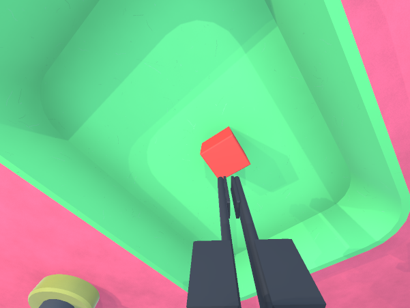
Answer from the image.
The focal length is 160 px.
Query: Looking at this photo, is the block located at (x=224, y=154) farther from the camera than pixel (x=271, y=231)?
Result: nope
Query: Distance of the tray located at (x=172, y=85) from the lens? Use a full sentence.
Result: The camera's distance to the tray located at (x=172, y=85) comes out to 129 mm.
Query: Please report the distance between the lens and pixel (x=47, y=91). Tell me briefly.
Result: In camera coordinates, pixel (x=47, y=91) has a depth of 135 mm.
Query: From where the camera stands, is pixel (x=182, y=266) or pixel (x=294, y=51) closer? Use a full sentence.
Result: Between pixel (x=182, y=266) and pixel (x=294, y=51), the one more in the foreground is pixel (x=294, y=51).
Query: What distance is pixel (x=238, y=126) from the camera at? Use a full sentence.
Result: As far as I can tell, pixel (x=238, y=126) is 138 mm from the camera.
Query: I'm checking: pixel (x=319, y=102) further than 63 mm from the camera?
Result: yep
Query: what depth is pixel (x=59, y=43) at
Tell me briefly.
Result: Along the camera's viewing axis, pixel (x=59, y=43) is 117 mm out.
